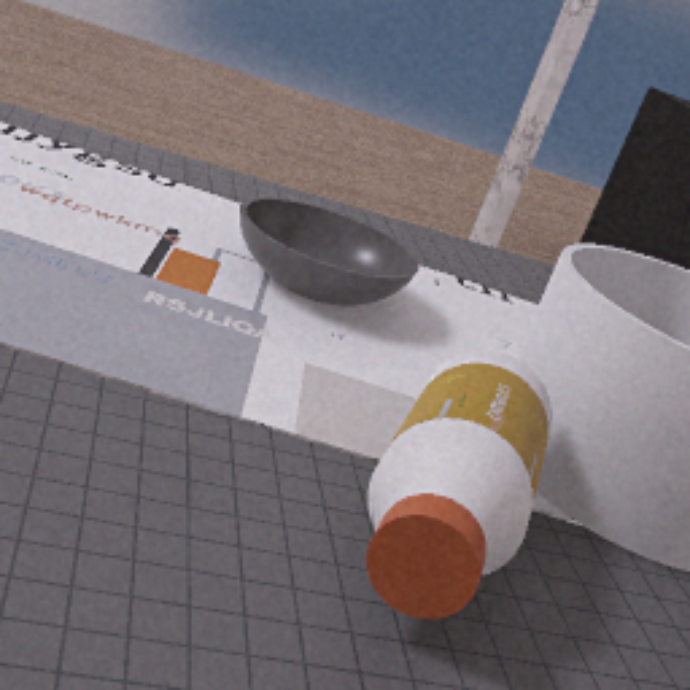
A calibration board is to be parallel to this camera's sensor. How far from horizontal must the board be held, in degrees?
68

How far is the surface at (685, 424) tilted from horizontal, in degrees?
89

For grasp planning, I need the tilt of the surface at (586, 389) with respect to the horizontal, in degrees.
88

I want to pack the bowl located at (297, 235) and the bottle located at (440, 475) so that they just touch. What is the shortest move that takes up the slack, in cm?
9.5

